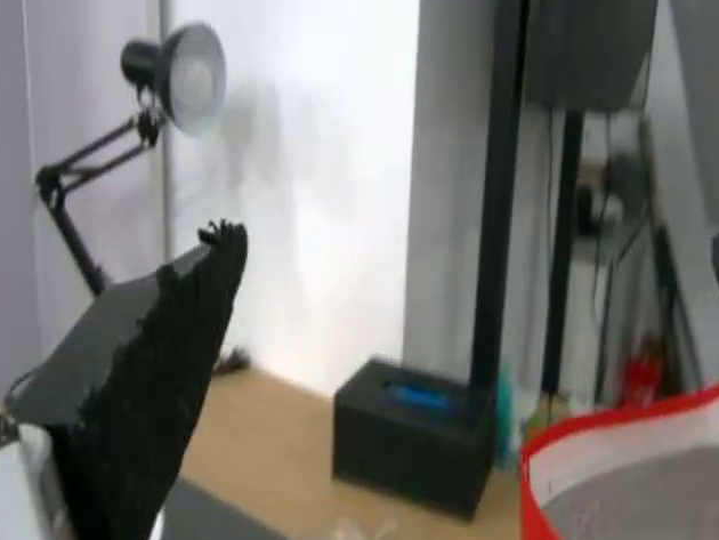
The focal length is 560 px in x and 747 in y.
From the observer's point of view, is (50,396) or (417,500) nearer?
(50,396)

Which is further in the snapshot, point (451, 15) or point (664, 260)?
point (664, 260)

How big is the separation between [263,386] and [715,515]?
803mm

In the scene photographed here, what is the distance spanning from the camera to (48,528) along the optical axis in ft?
0.220

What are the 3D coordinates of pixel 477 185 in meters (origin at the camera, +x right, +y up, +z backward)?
(0.223, 0.119, -1.016)

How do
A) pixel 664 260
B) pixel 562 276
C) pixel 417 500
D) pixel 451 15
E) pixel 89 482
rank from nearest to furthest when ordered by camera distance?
1. pixel 89 482
2. pixel 417 500
3. pixel 451 15
4. pixel 562 276
5. pixel 664 260

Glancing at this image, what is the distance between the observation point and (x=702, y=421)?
0.965 feet

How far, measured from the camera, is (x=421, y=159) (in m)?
0.853

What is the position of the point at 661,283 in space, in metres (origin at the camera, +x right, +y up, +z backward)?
(1.499, -0.052, -2.589)

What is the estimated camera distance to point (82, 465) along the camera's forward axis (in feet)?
0.248

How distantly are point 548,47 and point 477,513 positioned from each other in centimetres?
48.1

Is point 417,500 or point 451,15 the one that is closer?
point 417,500

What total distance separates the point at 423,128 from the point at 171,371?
2.559 feet

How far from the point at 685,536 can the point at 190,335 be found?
32.4 cm

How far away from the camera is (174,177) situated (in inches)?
45.00

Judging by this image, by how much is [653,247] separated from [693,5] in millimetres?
1291

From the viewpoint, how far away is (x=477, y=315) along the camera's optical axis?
926 mm

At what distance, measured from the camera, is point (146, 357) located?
0.088 m

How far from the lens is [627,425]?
0.939 ft

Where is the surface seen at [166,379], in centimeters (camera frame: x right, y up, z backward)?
(-3.0, -1.3, -9.3)

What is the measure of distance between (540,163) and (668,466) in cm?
100.3

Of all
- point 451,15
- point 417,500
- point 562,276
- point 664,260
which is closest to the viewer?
point 417,500

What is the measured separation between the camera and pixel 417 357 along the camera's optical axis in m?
0.930
